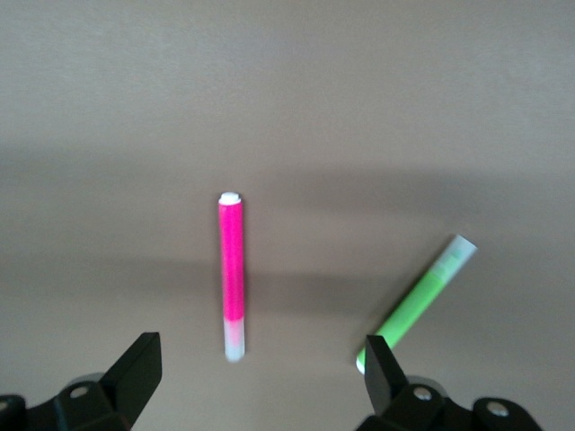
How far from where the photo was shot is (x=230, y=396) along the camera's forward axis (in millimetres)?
298

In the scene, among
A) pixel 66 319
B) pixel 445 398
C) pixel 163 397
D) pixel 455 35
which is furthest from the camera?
pixel 163 397

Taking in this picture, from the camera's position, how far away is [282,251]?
0.855 ft

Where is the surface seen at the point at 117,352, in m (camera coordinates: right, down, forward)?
(-0.142, 0.112, 0.285)

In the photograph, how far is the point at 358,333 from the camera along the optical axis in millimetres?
281

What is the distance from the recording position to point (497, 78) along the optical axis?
22.7cm

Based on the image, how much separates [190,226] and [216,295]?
0.193ft

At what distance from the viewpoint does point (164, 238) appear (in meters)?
0.257

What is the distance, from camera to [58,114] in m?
0.232

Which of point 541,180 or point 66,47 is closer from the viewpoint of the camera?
point 66,47

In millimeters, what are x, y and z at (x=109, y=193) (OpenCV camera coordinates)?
(-129, -17, 247)

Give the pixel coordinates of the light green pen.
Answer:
(418, 301)

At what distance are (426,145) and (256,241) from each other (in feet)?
0.454

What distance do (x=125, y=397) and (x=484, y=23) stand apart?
0.276 metres

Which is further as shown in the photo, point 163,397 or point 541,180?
point 163,397

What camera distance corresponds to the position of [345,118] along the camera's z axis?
23.4cm

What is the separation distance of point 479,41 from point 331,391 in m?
0.287

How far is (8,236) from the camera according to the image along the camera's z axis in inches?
10.08
